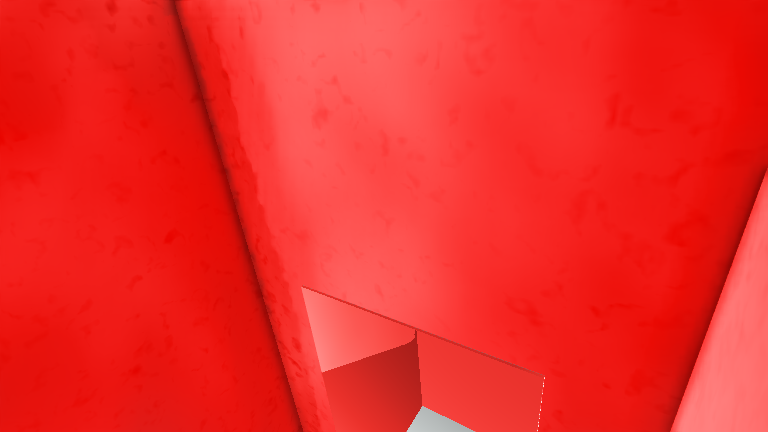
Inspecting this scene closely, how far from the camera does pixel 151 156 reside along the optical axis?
619 millimetres

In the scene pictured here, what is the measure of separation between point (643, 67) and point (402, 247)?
348 mm

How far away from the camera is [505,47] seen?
0.377 metres

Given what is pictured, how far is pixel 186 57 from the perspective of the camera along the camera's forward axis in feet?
2.087

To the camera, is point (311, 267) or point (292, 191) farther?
point (311, 267)

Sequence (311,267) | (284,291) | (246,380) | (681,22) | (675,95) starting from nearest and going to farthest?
(681,22), (675,95), (311,267), (284,291), (246,380)

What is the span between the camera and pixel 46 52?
1.614 ft

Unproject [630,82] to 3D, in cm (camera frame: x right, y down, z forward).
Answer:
(20.7, -11.2, 33.6)

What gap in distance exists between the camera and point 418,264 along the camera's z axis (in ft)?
1.856

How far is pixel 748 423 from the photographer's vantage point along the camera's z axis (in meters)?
0.240

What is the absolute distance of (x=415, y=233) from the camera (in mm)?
543

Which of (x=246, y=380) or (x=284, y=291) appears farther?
(x=246, y=380)

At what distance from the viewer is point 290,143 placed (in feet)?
1.975

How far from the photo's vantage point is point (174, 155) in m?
0.649

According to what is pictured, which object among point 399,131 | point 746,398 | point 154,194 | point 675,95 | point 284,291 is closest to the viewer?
point 746,398

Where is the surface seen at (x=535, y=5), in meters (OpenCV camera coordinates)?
(0.132, -0.184, 0.349)

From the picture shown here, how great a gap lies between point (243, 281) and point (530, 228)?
1.950 feet

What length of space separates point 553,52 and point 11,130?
61.2 centimetres

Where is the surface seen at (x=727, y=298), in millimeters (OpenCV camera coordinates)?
(296, 71, 344)

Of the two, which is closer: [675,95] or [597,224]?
[675,95]

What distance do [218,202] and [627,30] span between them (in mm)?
659

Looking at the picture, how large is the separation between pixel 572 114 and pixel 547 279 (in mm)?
192

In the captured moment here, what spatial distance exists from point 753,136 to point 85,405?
2.845ft
